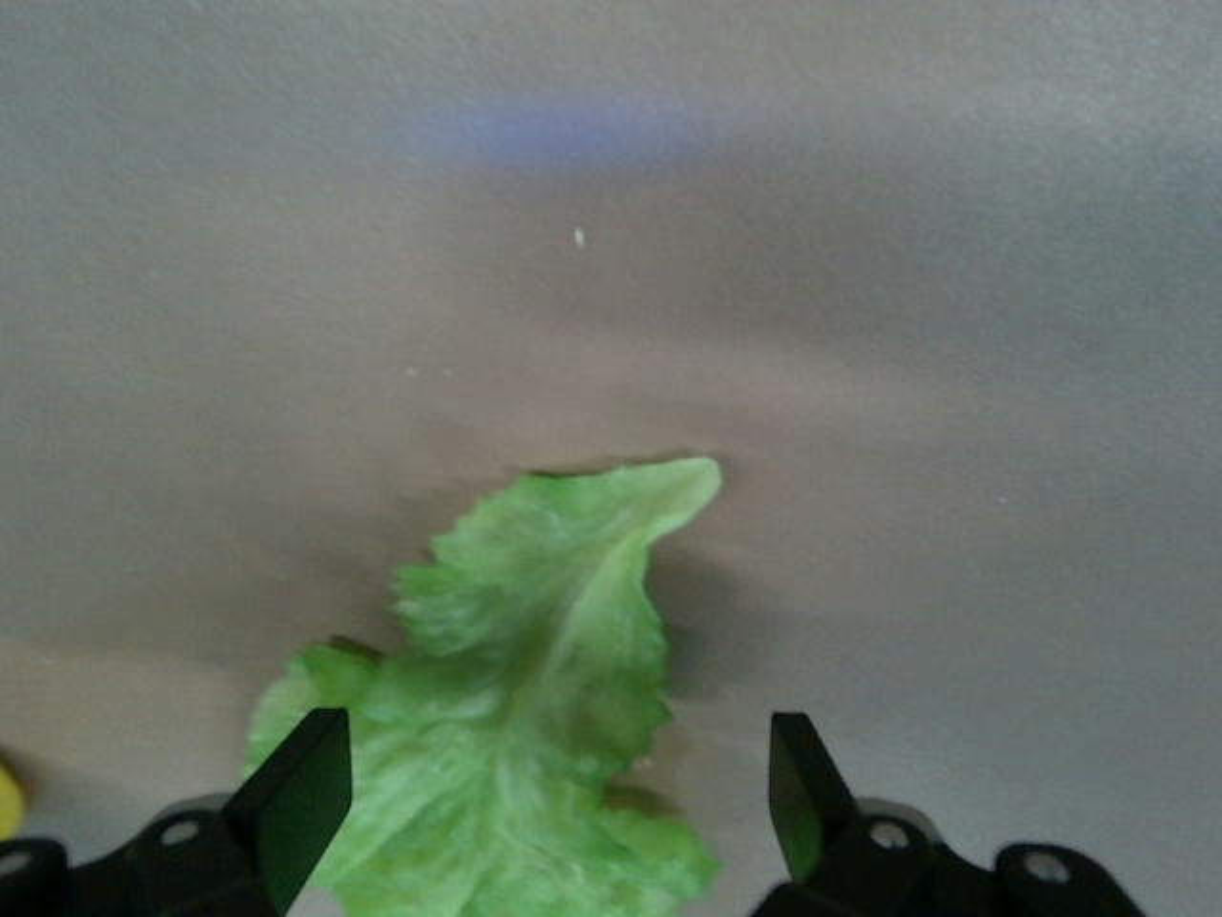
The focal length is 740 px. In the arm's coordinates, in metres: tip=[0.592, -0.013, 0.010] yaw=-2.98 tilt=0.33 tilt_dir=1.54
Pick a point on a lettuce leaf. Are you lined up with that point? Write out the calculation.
Lettuce leaf: pixel (527, 705)
Spot straight below the gripper: (567, 730)
Gap right in the image ≈ -0.008 m
Gap up in the image ≈ 0.007 m
Image right, in the arm's axes = (cos(yaw), sin(yaw)) = (cos(-2.98), sin(-2.98)) = (-0.987, -0.161)
Image up, in the arm's axes = (-sin(yaw), cos(yaw)) = (0.161, -0.987)
Move = gap right · image right + gap up · image up = -0.008 · (-0.987, -0.161) + 0.007 · (0.161, -0.987) = (0.009, -0.006) m
Target = tip + move = (0.592, -0.013) + (0.009, -0.006) = (0.601, -0.019) m
Distance to move = √(0.009² + (-0.006)²) = 0.011 m
Lined up (within 0.02 m)? 0.011 < 0.02, so yes
